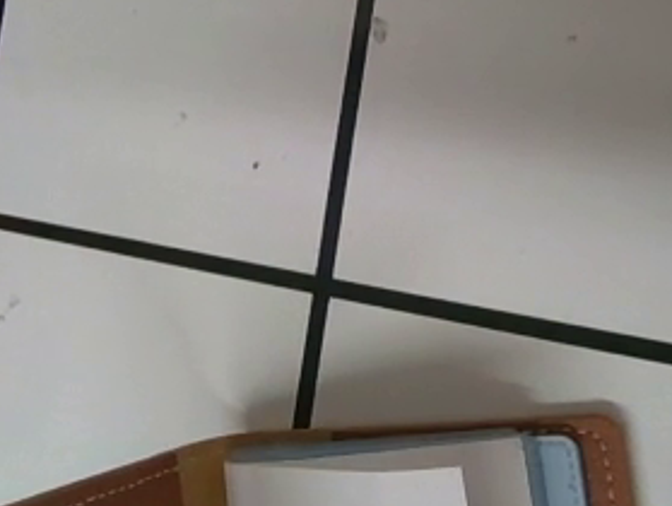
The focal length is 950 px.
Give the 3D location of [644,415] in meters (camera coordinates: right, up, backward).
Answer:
(0.058, -0.030, -0.182)

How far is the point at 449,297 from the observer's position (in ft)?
0.643

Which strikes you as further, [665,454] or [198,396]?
[198,396]

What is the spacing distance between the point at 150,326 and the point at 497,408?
0.266 feet

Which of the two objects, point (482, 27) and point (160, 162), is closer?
point (482, 27)

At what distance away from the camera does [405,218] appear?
199 millimetres

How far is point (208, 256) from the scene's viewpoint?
0.709ft

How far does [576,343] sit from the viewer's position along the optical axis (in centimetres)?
18.7

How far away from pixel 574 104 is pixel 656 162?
1.9cm

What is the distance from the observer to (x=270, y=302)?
0.691ft

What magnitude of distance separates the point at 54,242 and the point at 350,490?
9.5 centimetres

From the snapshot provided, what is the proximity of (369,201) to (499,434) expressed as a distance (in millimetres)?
54

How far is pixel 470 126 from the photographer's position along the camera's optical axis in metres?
0.194

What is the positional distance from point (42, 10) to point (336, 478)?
134mm

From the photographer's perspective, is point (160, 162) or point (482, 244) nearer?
point (482, 244)

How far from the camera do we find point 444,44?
7.70 inches

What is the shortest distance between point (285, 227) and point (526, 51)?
6.4cm

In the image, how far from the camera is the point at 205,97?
0.216m

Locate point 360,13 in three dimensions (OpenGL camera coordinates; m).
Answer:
(0.005, 0.052, -0.202)

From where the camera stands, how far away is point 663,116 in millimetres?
180

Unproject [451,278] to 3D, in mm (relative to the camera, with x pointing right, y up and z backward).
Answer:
(24, -5, -196)
